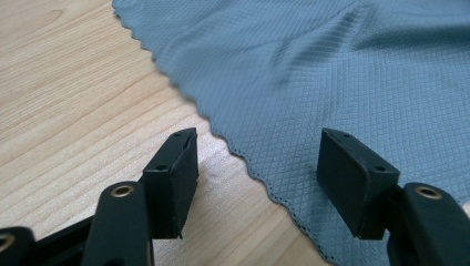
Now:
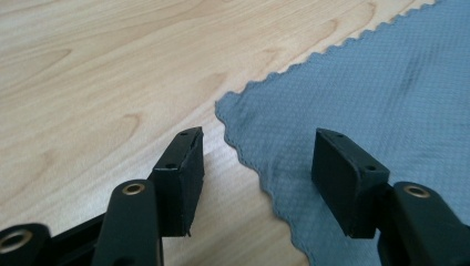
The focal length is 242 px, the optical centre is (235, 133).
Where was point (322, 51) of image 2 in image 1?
out of view
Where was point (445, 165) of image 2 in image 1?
[270, 17]
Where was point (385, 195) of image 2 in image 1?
on the gripper
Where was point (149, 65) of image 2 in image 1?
out of view
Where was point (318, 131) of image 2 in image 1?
on the gripper
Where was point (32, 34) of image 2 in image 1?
out of view
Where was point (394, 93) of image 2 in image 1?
out of view
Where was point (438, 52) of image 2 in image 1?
out of view
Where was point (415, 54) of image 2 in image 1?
out of view
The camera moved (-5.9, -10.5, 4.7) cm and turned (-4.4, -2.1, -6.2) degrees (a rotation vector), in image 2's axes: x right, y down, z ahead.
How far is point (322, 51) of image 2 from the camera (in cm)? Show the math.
In image 1: out of view, so can't triangulate
Depth by eye: about 14.3 cm
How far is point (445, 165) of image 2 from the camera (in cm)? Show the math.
In image 1: (270, 17)
Lens distortion: small
Without the rotation = (270, 17) rotated by (4.4, 2.1, 6.2) degrees = (295, -2)
Disparity in y = -2 - 165 = -167 px
Pixels from centre = -2 - 133 = -135 px
Depth = (focal length * move down - pixels from centre * move ahead) / disparity = (242 * (-10.5) - (-135) * 4.7) / (-167) = (-2541 - (-634.5)) / (-167) = -1906.5 / (-167) = 11.4 cm
